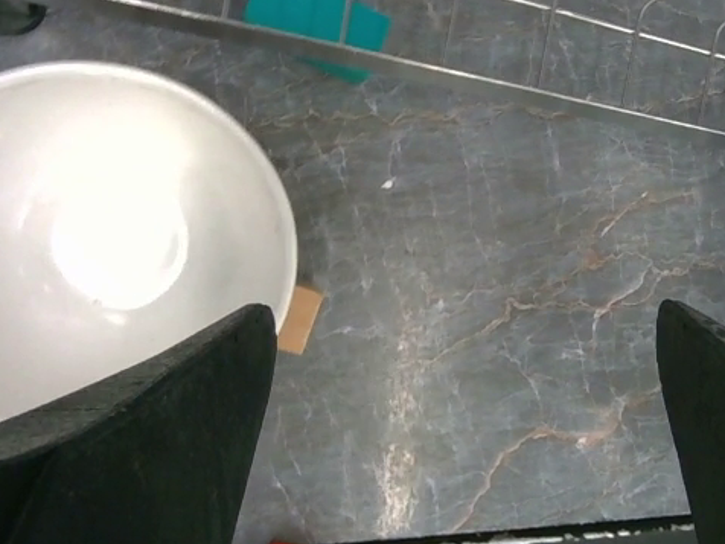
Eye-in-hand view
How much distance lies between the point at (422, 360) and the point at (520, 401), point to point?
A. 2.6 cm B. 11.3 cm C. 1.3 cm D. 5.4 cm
D.
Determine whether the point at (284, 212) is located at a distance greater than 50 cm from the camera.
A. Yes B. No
B.
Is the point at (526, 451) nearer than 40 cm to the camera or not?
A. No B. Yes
B.
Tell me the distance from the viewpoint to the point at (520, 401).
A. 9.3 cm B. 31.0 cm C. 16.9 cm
B.
